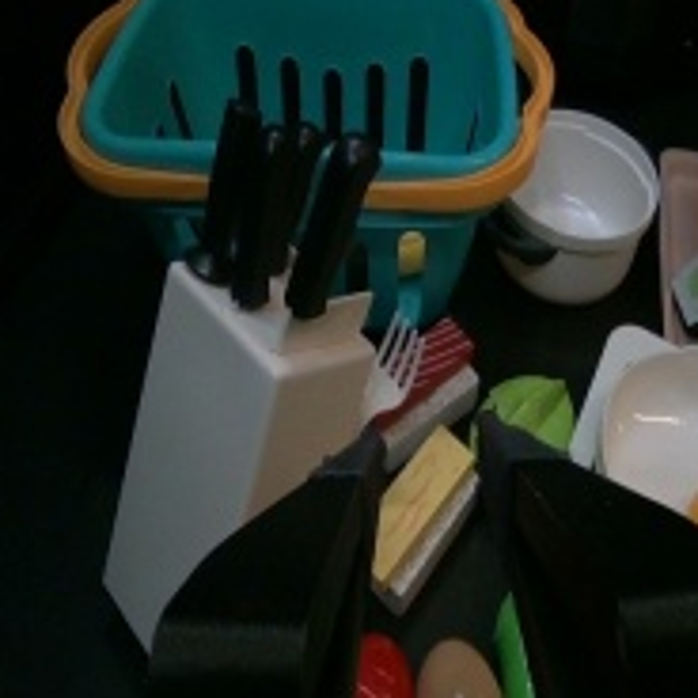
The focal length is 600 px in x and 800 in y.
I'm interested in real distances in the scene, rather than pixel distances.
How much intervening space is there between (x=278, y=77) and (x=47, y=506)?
29.0cm

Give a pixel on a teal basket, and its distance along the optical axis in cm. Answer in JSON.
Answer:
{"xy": [293, 55], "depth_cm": 47.7}

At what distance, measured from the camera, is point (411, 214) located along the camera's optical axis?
343 millimetres

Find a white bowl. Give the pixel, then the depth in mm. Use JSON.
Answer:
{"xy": [589, 202], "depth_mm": 507}

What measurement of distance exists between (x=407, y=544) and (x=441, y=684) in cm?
6.7

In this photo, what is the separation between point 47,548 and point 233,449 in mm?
179

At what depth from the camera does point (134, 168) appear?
0.337 m

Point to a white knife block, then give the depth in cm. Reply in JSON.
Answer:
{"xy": [237, 396], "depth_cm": 25.5}

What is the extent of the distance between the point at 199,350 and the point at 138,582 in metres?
0.109

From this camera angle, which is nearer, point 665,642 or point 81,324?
point 665,642

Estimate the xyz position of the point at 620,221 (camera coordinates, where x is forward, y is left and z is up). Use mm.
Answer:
(484, -229, 81)

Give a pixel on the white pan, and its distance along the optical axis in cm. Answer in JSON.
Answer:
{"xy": [692, 434], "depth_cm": 38.1}

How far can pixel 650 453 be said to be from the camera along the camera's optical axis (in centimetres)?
37.6

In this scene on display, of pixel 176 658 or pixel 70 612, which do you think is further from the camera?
pixel 70 612

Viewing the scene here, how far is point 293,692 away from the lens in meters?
0.061

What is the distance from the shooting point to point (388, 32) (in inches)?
18.19

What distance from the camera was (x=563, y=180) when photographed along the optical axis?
515 mm

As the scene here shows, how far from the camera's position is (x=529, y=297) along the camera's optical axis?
0.471 metres

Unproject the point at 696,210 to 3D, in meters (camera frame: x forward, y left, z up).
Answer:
(0.522, -0.321, 0.096)

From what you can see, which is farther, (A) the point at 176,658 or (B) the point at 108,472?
(B) the point at 108,472

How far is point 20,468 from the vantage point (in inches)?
15.69
